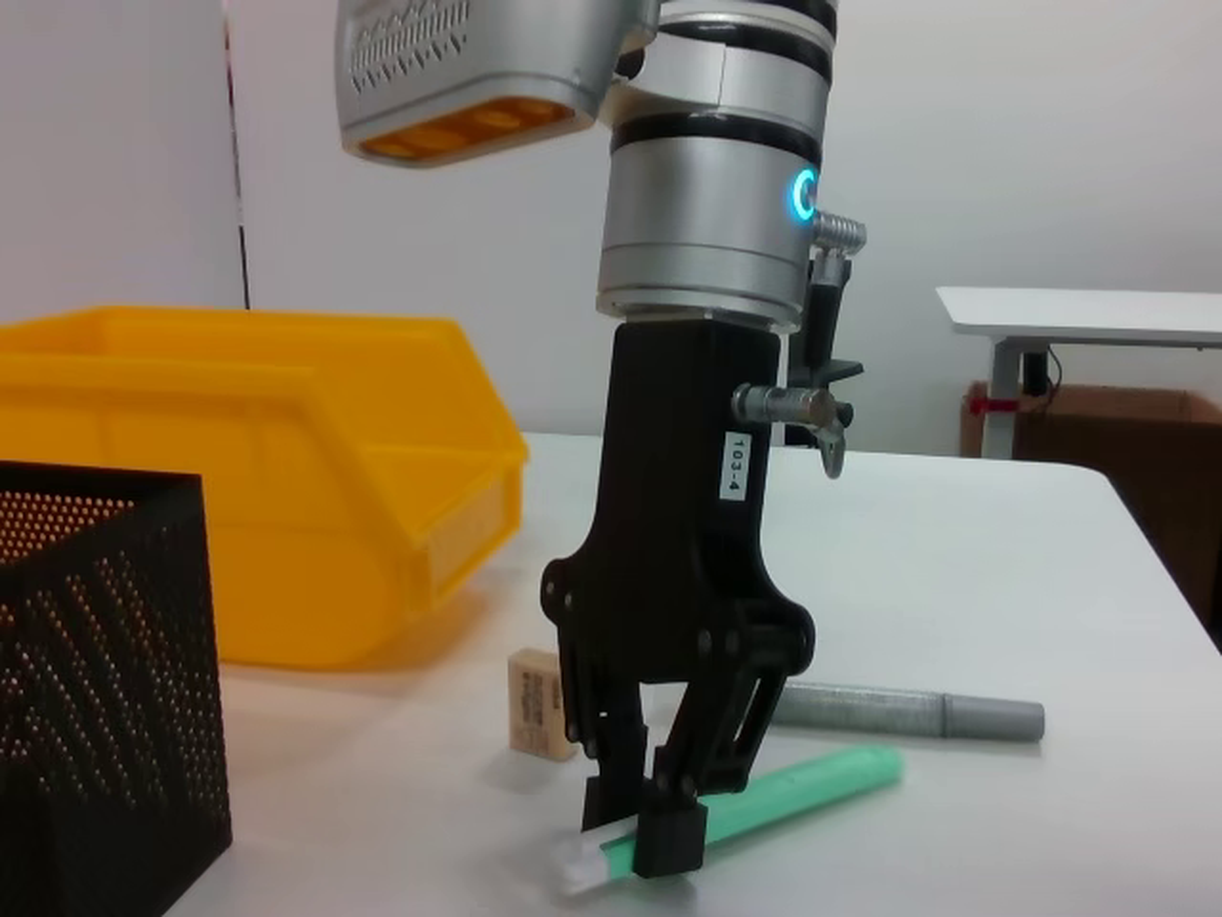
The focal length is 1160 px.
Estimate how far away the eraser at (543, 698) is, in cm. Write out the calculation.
True size ≈ 3.6 cm
Opposite edges: (543, 650), (543, 757)
Size in the image = 757 − 650 = 107 px
Depth = focal length × true size ÷ size in the image = 1160 × 3.6 ÷ 107 = 39.0 cm
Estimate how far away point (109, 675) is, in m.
0.28
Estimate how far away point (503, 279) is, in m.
0.84
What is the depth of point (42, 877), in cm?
26.1
